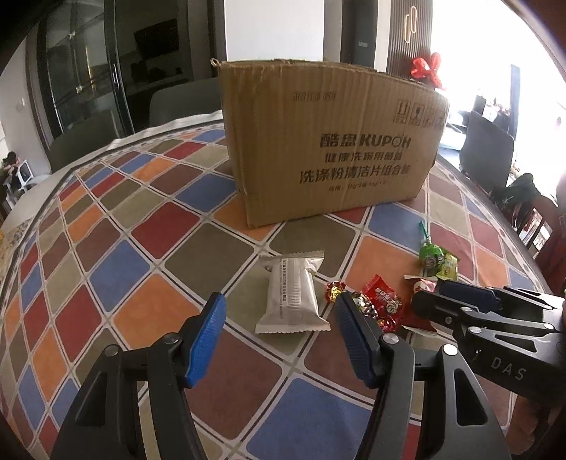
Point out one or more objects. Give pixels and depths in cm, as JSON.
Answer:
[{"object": "brown cardboard box", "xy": [329, 142], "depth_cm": 15.9}, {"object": "tablecloth", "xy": [142, 248], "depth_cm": 20.1}, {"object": "silver-white snack packet", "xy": [292, 294], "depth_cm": 14.2}]

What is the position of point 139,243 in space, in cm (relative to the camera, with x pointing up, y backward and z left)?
(-0.3, -20.5, 15.5)

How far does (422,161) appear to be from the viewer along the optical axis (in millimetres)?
198

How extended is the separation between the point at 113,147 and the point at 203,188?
459mm

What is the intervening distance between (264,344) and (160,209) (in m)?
0.204

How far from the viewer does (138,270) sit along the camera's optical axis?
182 millimetres

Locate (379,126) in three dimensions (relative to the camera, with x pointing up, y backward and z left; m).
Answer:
(0.098, -0.155, -0.085)

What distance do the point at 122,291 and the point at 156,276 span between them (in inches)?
1.59

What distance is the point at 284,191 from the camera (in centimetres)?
18.7

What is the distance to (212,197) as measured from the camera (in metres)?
0.253

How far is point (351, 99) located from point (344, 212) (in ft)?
0.416

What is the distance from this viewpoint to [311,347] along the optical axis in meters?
0.141

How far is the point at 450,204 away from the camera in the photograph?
25.3 cm

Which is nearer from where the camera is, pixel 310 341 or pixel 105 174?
pixel 310 341

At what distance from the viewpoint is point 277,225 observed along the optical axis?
22.0 cm

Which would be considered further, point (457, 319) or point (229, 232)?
point (229, 232)

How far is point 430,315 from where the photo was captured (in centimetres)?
11.3
